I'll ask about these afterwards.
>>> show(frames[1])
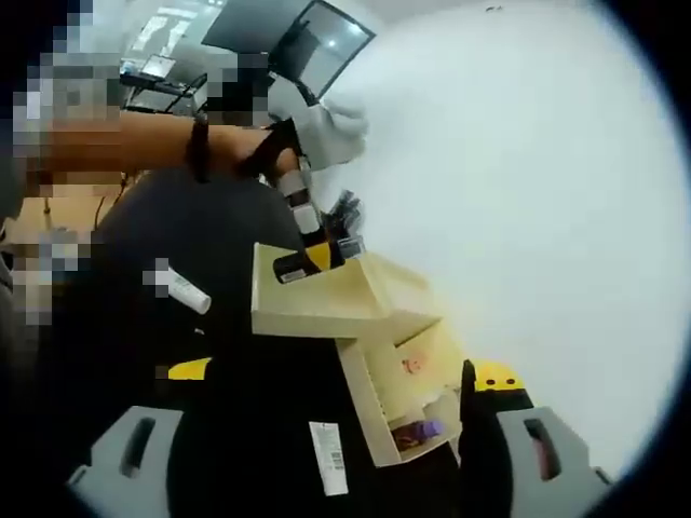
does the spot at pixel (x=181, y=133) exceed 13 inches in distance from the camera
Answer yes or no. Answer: no
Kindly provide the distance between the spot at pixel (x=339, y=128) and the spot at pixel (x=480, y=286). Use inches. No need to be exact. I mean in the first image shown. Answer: approx. 16 inches
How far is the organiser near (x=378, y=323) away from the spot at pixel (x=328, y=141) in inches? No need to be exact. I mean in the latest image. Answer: approx. 10 inches
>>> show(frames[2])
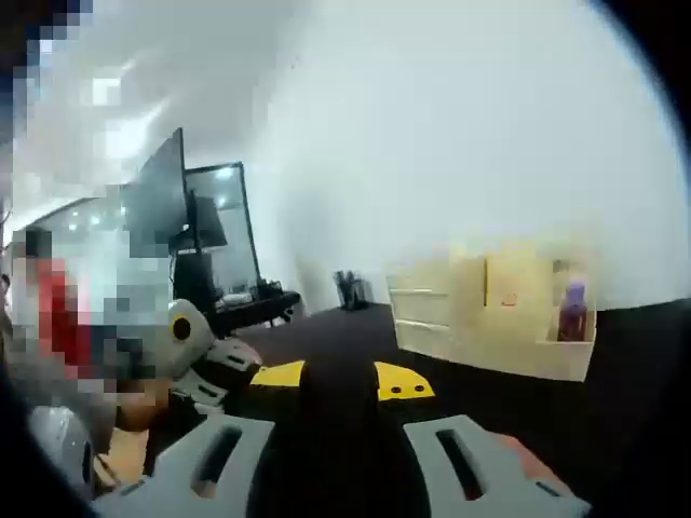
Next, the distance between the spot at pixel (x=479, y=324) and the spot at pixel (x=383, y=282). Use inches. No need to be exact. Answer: approx. 18 inches
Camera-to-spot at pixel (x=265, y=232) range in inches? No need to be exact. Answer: approx. 77 inches
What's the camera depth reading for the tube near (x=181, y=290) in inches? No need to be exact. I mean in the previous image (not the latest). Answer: approx. 10 inches
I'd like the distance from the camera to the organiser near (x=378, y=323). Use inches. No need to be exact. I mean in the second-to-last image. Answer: approx. 13 inches
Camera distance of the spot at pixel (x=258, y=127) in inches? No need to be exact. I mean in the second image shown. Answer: approx. 66 inches
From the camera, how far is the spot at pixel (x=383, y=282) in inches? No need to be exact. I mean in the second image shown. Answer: approx. 30 inches
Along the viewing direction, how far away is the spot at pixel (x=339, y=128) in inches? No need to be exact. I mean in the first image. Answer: approx. 7 inches
